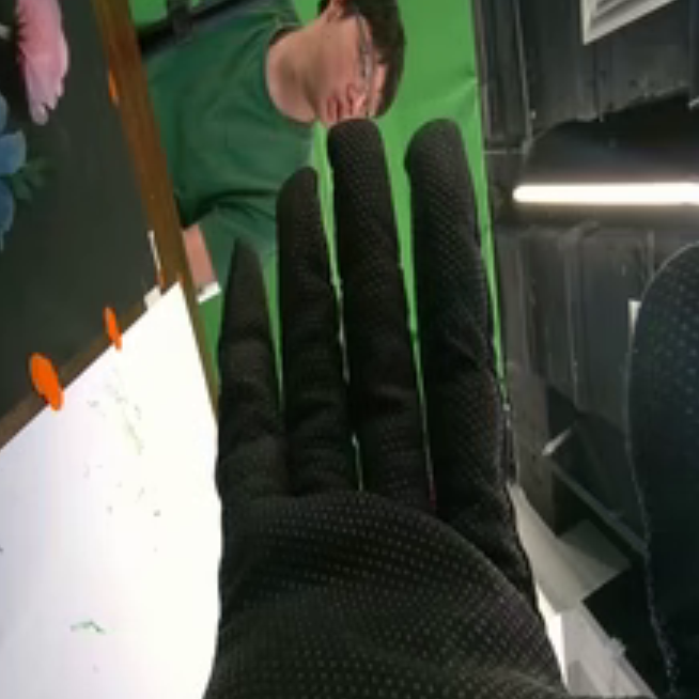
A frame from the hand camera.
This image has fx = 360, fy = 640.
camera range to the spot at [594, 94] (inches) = 71.9
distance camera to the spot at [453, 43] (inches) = 52.1
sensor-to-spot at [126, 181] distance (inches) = 13.3
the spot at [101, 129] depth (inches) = 11.9
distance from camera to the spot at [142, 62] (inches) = 18.4
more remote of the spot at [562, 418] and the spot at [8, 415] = spot at [562, 418]
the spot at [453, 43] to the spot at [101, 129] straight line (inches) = 50.9
